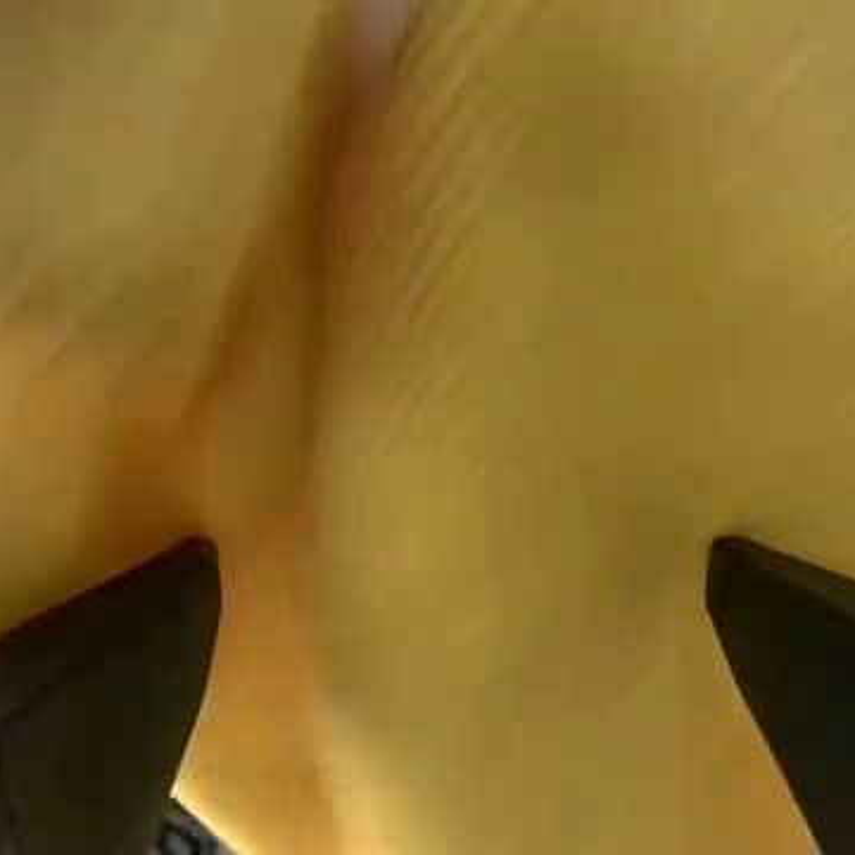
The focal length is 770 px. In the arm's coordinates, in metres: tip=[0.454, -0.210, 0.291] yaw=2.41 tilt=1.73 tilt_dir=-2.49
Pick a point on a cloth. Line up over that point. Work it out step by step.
Cloth: pixel (457, 357)
Spot straight below the gripper: (630, 695)
Gap right in the picture ≈ 0.019 m (as if seen from straight overhead; perspective puts the point's pixel left of the landing spot)
Gap up in the picture ≈ -0.011 m (as if seen from straight overhead; perspective puts the point's pixel above the landing spot)
Picture right, in the arm's axes = (cos(yaw), sin(yaw)) = (cos(2.41), sin(2.41)) = (-0.744, 0.668)
Picture up, in the arm's axes = (-sin(yaw), cos(yaw)) = (-0.668, -0.744)
Move = gap right × picture right + gap up × picture up = 0.019 × (-0.744, 0.668) + (-0.011) × (-0.668, -0.744) = (-0.007, 0.021) m
Goal = tip + move = (0.454, -0.210) + (-0.007, 0.021) = (0.447, -0.189) m
Distance to move = √((-0.007)² + 0.021²) = 0.022 m
Lined up already (within 0.02 m)? 0.022 ≥ 0.02, so no
